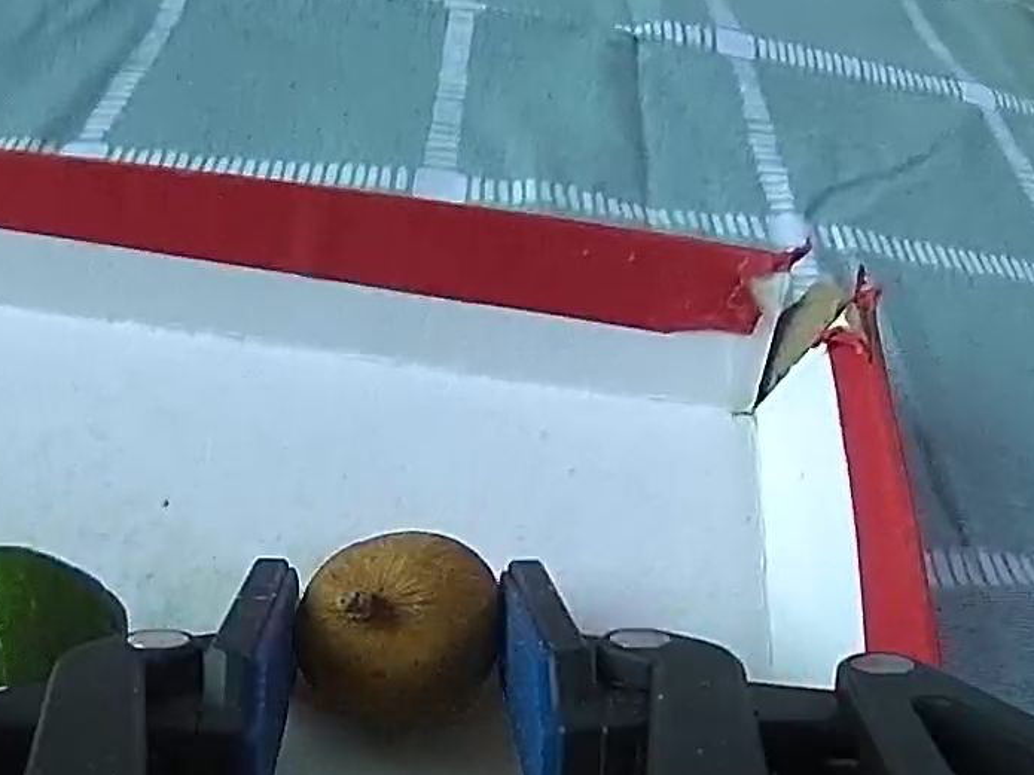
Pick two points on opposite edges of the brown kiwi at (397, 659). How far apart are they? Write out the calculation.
Real span: about 2.6 cm
Edges: (397, 531), (397, 734)
Apparent span = 734 - 531 = 203 px
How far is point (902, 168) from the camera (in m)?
0.300
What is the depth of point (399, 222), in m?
0.205
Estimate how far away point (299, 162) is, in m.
0.278
